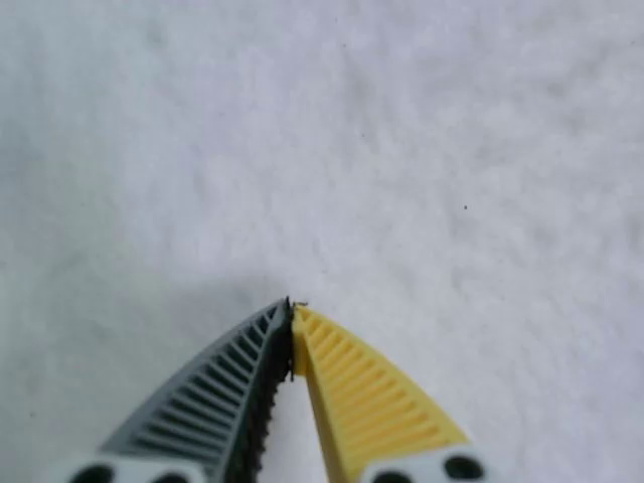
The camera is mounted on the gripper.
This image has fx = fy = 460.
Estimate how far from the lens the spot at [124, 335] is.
Approximately 5.3 in.

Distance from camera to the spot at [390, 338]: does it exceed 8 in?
No.

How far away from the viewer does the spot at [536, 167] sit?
It's roughly 5.3 in from the lens.

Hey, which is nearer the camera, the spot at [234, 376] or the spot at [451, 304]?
It looks like the spot at [234, 376] is nearer.

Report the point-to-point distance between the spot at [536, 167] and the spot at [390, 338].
It's about 2.6 in.

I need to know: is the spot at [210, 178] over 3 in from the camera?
Yes.

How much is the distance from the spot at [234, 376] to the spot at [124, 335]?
Just about 2.0 in.

